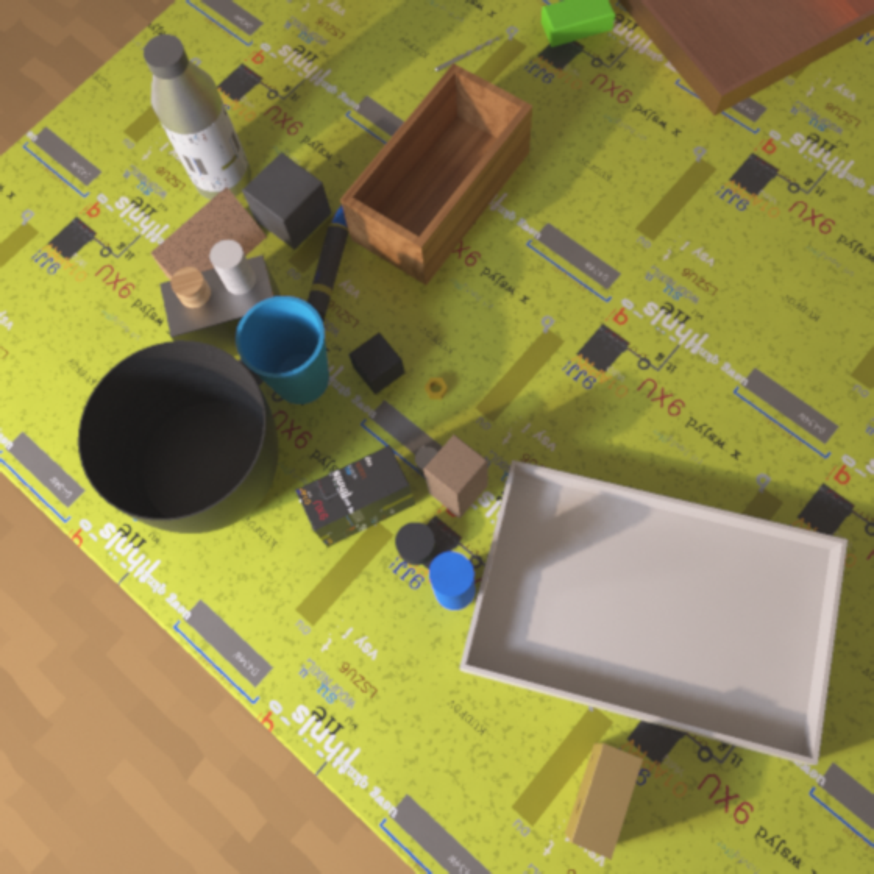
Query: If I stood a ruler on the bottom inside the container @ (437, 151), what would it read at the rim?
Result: 57 millimetres
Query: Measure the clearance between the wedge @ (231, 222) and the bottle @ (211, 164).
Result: 16 millimetres
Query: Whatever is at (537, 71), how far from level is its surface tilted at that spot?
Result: 0°
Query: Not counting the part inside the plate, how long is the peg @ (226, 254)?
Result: 41 millimetres
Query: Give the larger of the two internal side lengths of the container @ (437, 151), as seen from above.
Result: 145 millimetres
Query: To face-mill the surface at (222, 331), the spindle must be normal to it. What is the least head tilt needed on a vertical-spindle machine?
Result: 89°
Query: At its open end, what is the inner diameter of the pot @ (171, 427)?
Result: 132 millimetres
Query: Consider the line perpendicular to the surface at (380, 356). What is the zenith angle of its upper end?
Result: 0°
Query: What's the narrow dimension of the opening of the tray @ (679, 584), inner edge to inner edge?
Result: 153 millimetres
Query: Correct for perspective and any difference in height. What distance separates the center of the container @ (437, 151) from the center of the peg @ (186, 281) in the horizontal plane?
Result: 226 millimetres
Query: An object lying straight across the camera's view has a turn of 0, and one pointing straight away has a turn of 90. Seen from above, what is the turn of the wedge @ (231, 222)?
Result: 46°
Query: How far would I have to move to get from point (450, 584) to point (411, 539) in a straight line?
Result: 74 millimetres
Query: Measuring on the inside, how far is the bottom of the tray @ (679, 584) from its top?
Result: 24 millimetres
